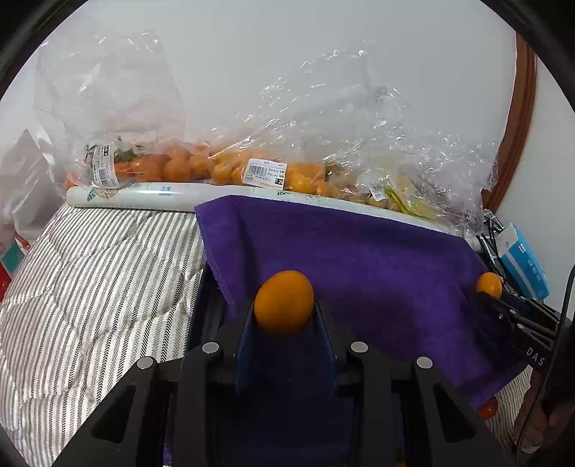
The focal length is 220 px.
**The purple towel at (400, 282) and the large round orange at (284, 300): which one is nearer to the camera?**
The large round orange is the nearer one.

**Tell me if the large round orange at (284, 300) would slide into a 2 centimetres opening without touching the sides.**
Nope

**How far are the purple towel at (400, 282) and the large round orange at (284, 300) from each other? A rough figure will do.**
Approximately 15 centimetres.

